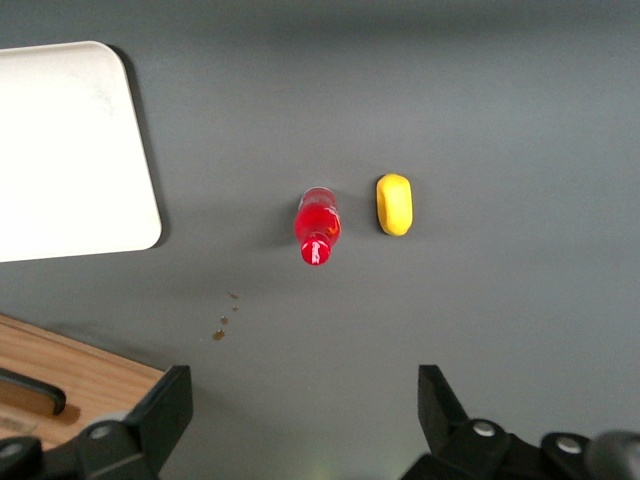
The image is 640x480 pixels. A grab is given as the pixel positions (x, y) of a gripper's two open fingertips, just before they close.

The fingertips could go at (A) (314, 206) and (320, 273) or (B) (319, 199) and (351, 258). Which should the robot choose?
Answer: A

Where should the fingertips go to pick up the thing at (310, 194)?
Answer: [[289, 221], [347, 252]]

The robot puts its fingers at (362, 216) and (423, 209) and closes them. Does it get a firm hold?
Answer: Yes

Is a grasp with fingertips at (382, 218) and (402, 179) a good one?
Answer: No

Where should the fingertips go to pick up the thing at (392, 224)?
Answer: [[369, 204], [416, 201]]

